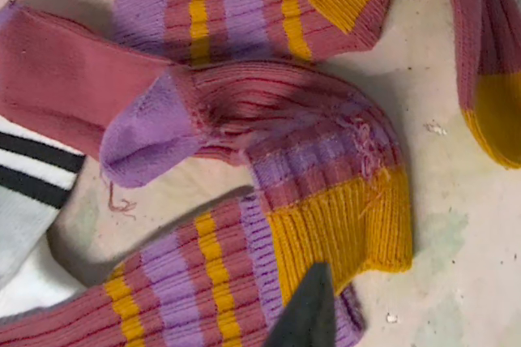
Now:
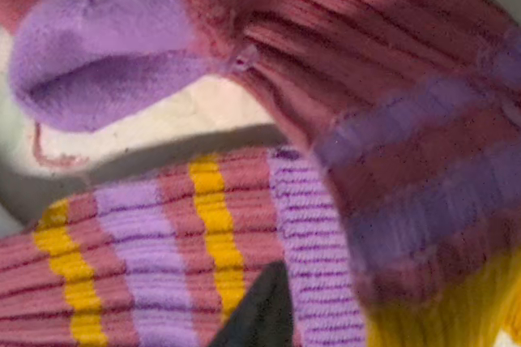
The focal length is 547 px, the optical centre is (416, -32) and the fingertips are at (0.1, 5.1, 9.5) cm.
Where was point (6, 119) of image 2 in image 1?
[85, 228]
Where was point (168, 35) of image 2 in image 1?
[177, 121]
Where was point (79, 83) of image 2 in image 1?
[134, 158]
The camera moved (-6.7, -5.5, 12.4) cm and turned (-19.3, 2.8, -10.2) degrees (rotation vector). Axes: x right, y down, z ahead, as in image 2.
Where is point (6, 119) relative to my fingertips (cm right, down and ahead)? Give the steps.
In image 1: (85, 228)
Lens distortion: small, but non-square pixels can throw off triangulation
Depth ~ 18.9 cm
Right of the camera ~ -14.2 cm
Down from the camera ~ 4.9 cm
From the fingertips = (right, down, depth) - fingertips = (-14.2, 4.9, 18.9) - (0.1, 5.1, 9.5) = (-14.3, -0.2, 9.4) cm
Is that point where the fingertips would close? no
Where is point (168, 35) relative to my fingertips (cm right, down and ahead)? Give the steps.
In image 1: (177, 121)
Lens distortion: small, but non-square pixels can throw off triangulation
Depth ~ 12.8 cm
Right of the camera = (x - centre x) * depth / focal length = (168 - 416) * 12.8 / 547 = -5.8 cm
Down from the camera = (y - centre y) * depth / focal length = (35 - (-32)) * 12.8 / 547 = 1.6 cm
From the fingertips = (right, down, depth) - fingertips = (-5.8, 1.6, 12.8) - (0.1, 5.1, 9.5) = (-5.9, -3.5, 3.3) cm
Is that point where the fingertips would close? no
